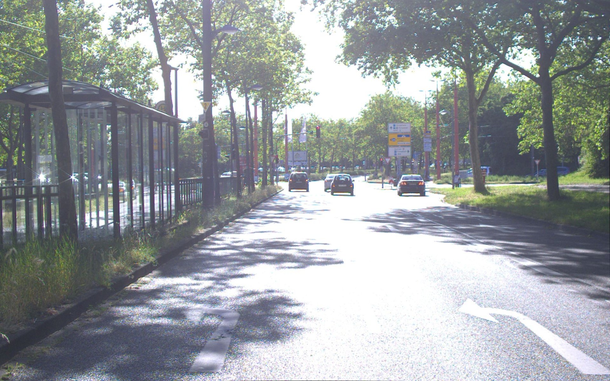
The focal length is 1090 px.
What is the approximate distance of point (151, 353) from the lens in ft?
29.3

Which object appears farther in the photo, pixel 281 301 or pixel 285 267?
pixel 285 267

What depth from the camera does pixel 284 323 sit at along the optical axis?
35.6ft

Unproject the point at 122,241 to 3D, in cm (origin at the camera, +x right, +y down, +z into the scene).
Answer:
(-261, 79, 1570)

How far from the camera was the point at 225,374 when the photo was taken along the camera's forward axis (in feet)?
26.5

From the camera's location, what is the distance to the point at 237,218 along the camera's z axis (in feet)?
104

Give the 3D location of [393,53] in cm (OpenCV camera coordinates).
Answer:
(465, -680, 5607)

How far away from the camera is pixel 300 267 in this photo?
17.2m

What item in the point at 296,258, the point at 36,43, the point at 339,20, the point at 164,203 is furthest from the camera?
the point at 339,20

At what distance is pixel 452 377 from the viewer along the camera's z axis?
8117 millimetres

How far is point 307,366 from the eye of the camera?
848 centimetres

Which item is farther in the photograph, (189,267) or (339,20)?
(339,20)

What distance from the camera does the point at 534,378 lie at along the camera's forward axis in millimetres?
8065

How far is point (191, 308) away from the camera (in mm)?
11922

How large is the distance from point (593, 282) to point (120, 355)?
8.38 meters

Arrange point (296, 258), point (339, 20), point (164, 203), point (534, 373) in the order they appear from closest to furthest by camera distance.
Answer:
point (534, 373) → point (296, 258) → point (164, 203) → point (339, 20)

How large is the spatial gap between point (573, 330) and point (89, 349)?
4.68 m

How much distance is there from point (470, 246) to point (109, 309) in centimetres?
1197

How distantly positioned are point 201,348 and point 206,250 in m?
11.5

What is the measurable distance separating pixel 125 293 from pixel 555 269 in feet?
23.4

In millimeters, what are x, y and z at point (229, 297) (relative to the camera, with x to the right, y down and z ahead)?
(-879, 1319, 13041)

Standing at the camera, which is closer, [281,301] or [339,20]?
[281,301]

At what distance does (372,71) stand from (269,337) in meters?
48.7
